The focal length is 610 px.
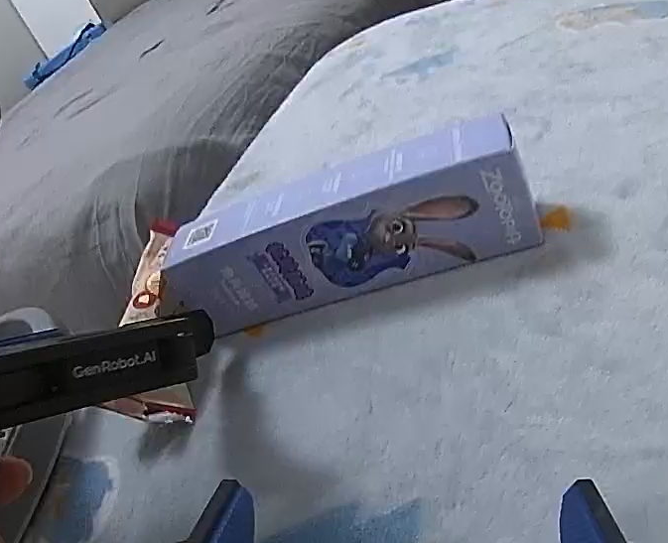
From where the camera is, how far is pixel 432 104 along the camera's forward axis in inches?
14.29

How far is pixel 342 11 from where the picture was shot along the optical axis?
0.65 m

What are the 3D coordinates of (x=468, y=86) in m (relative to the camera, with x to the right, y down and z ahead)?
(0.081, -0.117, 0.363)

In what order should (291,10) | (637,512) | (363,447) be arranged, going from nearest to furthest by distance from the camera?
(637,512), (363,447), (291,10)

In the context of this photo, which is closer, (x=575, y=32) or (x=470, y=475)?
(x=470, y=475)

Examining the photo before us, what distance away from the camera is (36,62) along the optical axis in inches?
117.74

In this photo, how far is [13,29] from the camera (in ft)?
9.43

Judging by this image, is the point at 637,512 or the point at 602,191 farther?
the point at 602,191

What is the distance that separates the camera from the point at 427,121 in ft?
1.14

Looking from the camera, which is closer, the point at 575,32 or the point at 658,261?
the point at 658,261

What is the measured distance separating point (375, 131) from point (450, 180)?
165 mm

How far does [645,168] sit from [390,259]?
11.5 centimetres

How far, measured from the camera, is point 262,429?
0.720ft

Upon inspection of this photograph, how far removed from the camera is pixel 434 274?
240 millimetres

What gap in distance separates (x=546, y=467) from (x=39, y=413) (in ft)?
0.47

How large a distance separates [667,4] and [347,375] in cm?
34.3

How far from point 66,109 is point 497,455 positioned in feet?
3.56

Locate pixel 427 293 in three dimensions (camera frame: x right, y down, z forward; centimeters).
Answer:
(3.6, 0.8, 23.4)

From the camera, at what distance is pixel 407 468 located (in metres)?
0.18

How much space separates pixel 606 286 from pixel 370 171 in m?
0.10

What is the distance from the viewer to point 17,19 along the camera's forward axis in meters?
2.90

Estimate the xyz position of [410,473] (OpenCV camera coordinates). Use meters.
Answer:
(0.022, 0.060, 0.175)

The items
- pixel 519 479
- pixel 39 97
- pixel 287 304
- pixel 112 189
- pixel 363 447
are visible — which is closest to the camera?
pixel 519 479
